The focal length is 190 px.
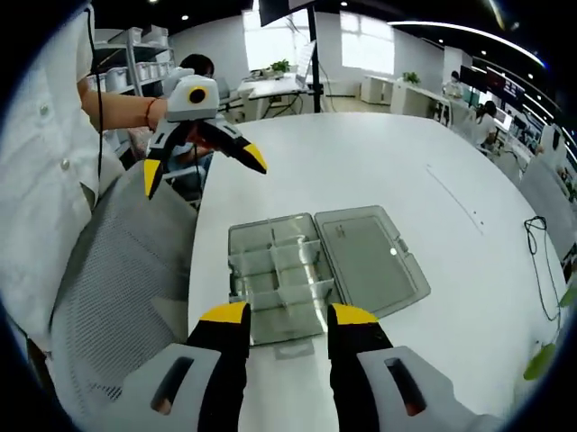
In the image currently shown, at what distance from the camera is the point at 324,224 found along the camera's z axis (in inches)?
10.46

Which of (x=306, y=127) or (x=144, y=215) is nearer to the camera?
(x=144, y=215)

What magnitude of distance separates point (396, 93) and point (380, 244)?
4048 millimetres

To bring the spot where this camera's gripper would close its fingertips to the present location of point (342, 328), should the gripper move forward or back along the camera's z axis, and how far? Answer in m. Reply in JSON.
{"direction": "back", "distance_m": 0.048}

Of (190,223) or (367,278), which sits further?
(190,223)

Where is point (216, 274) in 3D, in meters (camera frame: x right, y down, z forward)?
(-0.104, 0.078, 0.255)

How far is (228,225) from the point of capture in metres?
0.32

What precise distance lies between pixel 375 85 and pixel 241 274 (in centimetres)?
493.3

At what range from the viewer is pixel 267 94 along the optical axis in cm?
68.4

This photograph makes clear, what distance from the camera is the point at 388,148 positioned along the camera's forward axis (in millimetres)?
481

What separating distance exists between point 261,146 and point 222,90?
139.53 inches

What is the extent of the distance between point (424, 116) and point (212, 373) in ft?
14.72

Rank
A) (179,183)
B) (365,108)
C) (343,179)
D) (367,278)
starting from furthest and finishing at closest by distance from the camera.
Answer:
(365,108) > (179,183) > (343,179) > (367,278)

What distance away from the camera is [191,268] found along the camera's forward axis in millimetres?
262

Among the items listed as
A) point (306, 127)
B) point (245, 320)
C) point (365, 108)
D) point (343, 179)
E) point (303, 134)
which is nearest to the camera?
point (245, 320)

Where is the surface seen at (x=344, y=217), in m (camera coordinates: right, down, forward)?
(0.082, -0.004, 0.273)

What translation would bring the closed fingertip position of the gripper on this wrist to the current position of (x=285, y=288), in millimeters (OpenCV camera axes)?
(-8, 9, 62)

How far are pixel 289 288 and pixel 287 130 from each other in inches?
22.10

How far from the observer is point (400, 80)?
2.71m

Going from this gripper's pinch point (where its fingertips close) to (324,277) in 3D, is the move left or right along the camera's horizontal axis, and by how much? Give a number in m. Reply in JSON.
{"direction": "right", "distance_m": 0.040}

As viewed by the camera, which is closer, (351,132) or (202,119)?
(202,119)

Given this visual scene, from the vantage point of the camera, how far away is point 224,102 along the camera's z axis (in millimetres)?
2882

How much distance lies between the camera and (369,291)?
0.20 metres

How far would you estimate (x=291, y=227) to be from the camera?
0.879ft

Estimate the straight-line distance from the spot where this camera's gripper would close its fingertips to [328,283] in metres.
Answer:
0.07

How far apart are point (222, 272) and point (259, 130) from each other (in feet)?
1.78

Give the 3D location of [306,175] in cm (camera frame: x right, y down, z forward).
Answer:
(3.9, -9.8, 40.2)
